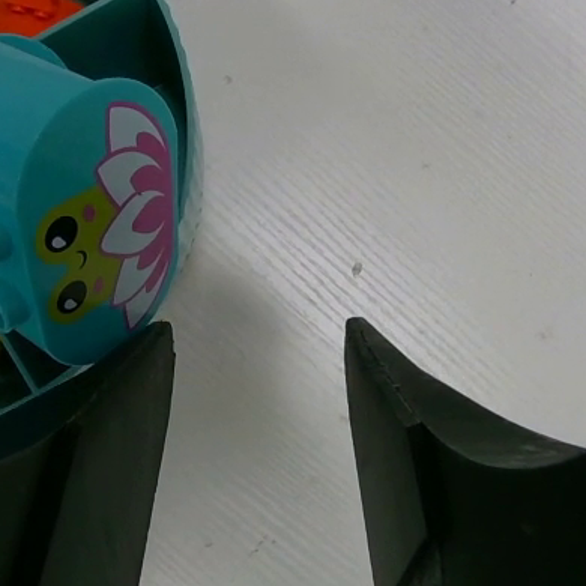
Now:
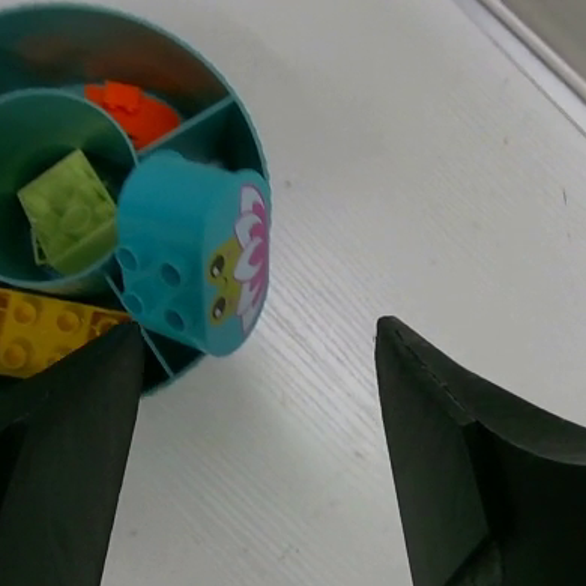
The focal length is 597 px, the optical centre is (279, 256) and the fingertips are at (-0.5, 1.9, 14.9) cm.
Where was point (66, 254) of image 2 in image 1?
out of view
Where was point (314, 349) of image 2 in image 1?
[277, 289]
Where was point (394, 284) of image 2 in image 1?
[376, 198]
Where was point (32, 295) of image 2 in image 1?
out of view
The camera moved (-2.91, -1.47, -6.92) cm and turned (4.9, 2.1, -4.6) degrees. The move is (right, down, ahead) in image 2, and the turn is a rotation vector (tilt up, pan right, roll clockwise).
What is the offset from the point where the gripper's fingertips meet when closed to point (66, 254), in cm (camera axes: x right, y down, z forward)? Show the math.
Match in image 1: out of view, so can't triangulate
Estimated depth: about 22.0 cm
Right of the camera = (x - centre x) * depth / focal length = (66 - 279) * 22.0 / 597 = -7.8 cm
Down from the camera = (y - centre y) * depth / focal length = (254 - 256) * 22.0 / 597 = -0.1 cm
From the fingertips = (right, down, depth) - fingertips = (-7.8, -0.1, 22.0) - (-0.5, 1.9, 14.9) = (-7.3, -2.0, 7.1) cm
Would closing now pinch that exact spot? no
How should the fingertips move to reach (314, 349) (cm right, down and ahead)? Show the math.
Match in image 1: (277, 289)
Lens distortion: small
Corrected for the turn = (277, 289) rotated by (-4.9, -2.1, 4.6) degrees = (250, 339)
Parallax in x = 250 - 314 = -64 px
Pixels from centre = 250 - 279 = -29 px
Depth = (focal length * move right - pixels from centre * move ahead) / parallax = (597 * (-2.91) - (-29) * (-6.92)) / (-64) = (-1737.27 - 200.68) / (-64) = -1937.95 / (-64) = 30.3 cm
Right of the camera = (x - centre x) * depth / focal length = (314 - 279) * 30.3 / 597 = 1.8 cm
Down from the camera = (y - centre y) * depth / focal length = (349 - 256) * 30.3 / 597 = 4.7 cm
From the fingertips = (right, down, depth) - fingertips = (1.8, 4.7, 30.3) - (-0.5, 1.9, 14.9) = (2.3, 2.8, 15.4) cm
Would closing now pinch that exact spot? no
